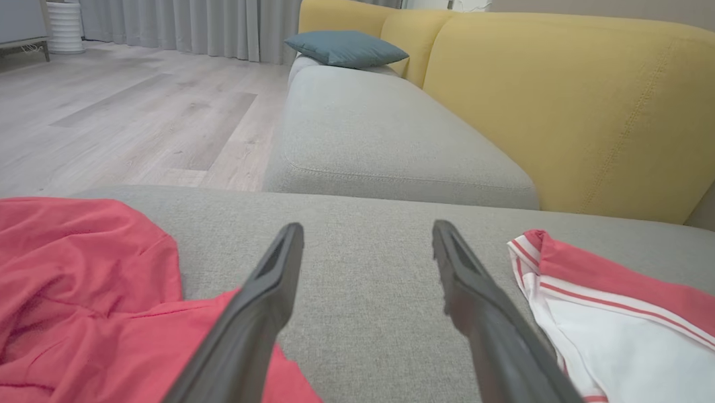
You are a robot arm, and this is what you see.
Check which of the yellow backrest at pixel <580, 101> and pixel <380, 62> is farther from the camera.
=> pixel <380, 62>
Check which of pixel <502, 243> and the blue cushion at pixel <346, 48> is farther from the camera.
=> blue cushion at pixel <346, 48>
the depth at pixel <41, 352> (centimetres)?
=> 17
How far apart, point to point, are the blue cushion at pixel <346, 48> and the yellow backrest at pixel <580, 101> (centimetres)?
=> 117
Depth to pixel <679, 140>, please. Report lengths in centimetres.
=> 55
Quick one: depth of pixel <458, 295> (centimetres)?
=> 8
